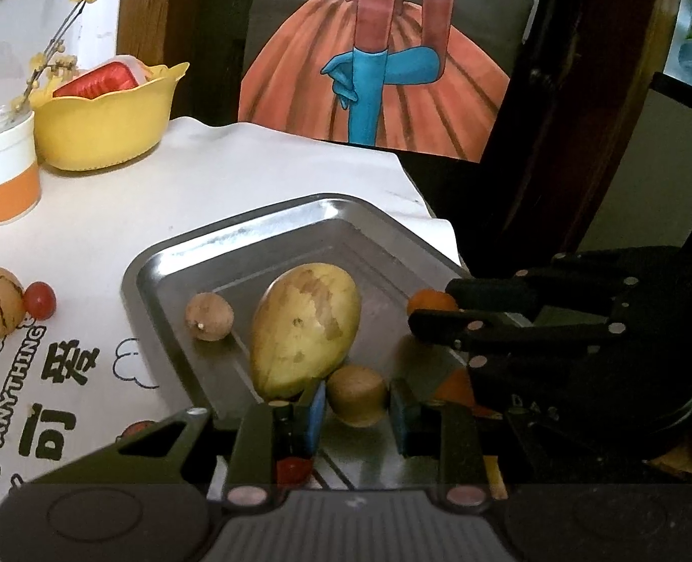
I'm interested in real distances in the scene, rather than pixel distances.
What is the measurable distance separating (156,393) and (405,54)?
0.770 m

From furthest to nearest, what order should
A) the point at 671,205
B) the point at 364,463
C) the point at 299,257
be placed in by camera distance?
1. the point at 671,205
2. the point at 299,257
3. the point at 364,463

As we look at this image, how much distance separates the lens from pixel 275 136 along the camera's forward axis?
0.493 metres

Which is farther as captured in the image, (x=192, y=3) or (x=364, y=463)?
(x=192, y=3)

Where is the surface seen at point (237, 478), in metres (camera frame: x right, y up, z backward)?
(-0.022, -0.040, -0.066)

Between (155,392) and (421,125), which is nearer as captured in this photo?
(155,392)

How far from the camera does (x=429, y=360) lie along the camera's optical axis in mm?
214

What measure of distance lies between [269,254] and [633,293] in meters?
0.231

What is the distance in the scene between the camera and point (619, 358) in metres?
0.098

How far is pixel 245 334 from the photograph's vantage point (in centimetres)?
20.9

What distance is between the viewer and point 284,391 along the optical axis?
6.50 inches

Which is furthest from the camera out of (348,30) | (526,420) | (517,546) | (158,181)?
(348,30)

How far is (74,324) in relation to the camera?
18.8 cm

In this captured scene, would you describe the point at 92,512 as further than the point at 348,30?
No

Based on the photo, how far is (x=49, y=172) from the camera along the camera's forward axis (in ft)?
1.076

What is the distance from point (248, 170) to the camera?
15.46 inches

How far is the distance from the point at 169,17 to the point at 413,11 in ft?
1.568

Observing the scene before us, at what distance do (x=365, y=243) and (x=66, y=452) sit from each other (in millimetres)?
251

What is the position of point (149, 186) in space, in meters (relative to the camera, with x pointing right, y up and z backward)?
(-0.199, 0.097, -0.332)

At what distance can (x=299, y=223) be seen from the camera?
0.300 meters

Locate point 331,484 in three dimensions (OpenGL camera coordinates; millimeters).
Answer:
(-7, -90, -148)

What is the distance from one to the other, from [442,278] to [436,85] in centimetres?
65.8

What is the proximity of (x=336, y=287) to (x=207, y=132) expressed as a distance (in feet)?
1.351
